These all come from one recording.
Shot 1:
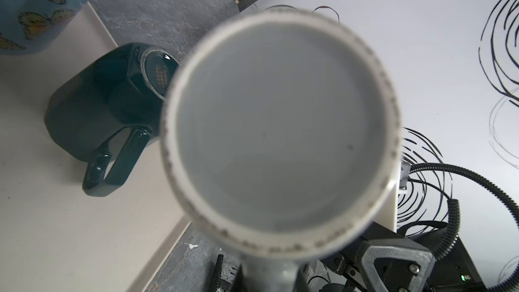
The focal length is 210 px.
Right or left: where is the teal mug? left
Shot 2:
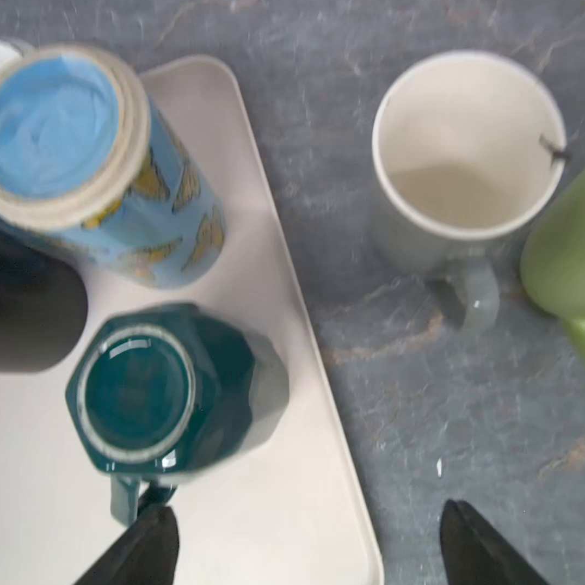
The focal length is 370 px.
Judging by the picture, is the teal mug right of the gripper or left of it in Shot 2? left
